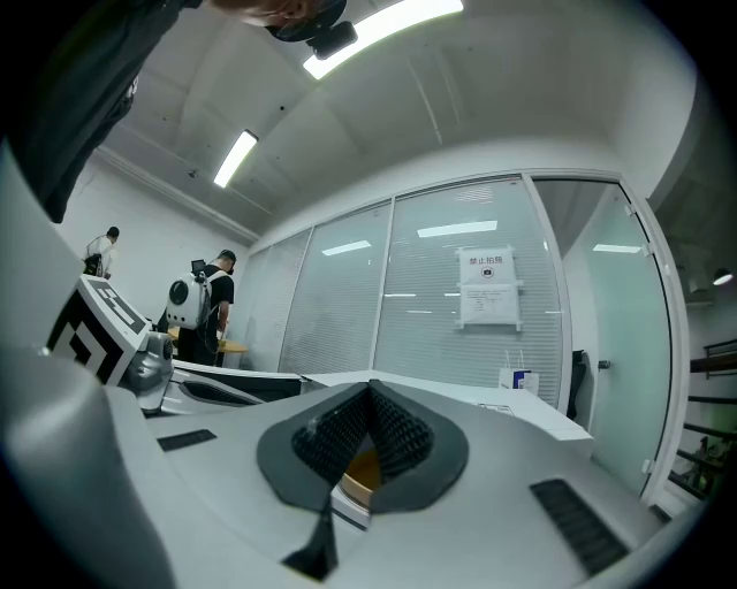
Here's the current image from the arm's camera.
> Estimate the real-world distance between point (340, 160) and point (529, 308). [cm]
292
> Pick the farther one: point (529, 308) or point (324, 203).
point (324, 203)
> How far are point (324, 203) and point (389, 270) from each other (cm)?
157
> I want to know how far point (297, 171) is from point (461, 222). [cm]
288
